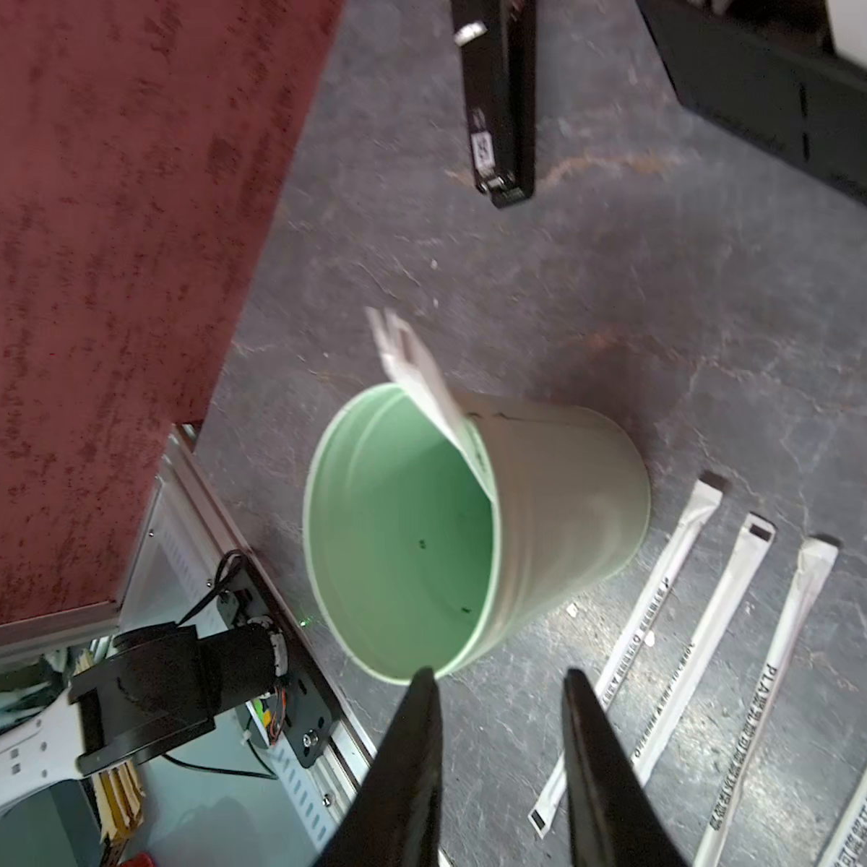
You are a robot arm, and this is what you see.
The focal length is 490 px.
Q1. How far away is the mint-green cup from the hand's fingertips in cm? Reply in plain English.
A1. Estimated at 17.2 cm.

